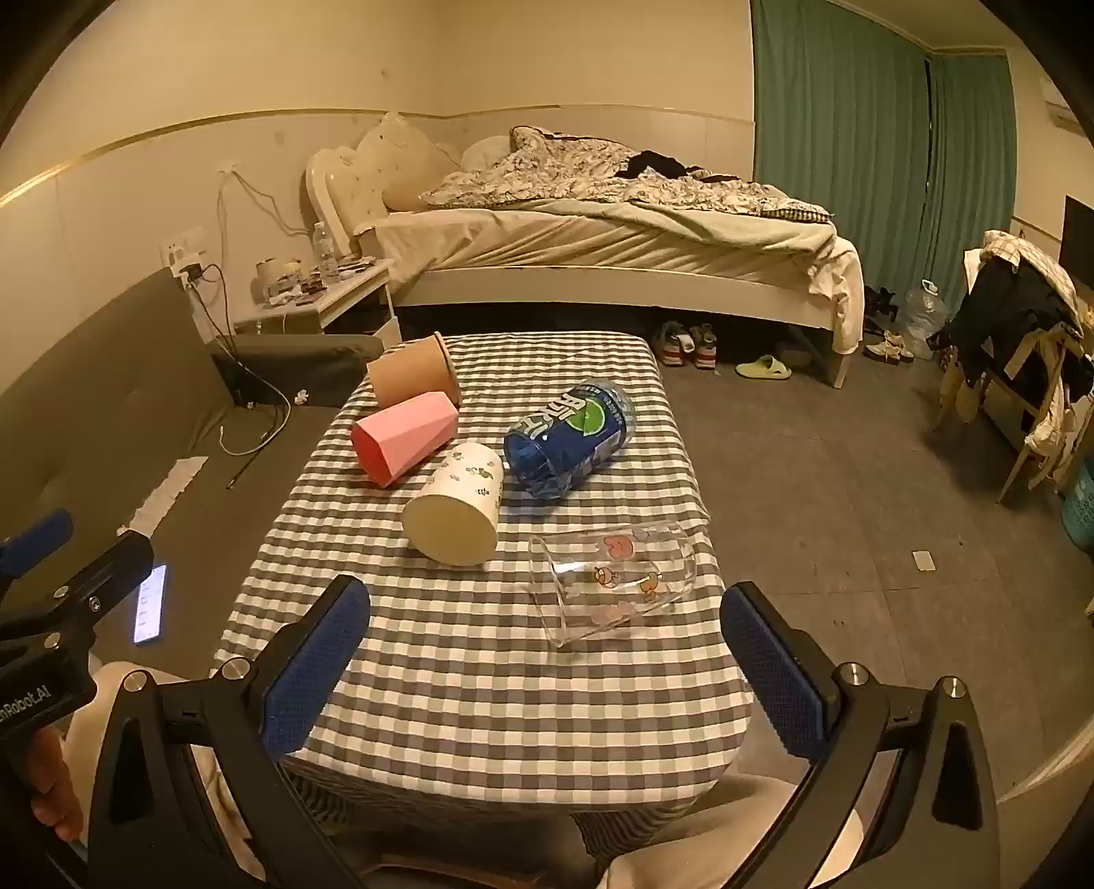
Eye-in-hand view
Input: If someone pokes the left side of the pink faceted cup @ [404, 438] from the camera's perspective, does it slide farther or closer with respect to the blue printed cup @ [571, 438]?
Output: Closer
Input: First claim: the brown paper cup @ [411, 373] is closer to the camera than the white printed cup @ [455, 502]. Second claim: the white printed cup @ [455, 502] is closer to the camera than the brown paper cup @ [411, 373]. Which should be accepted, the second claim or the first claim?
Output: The second claim
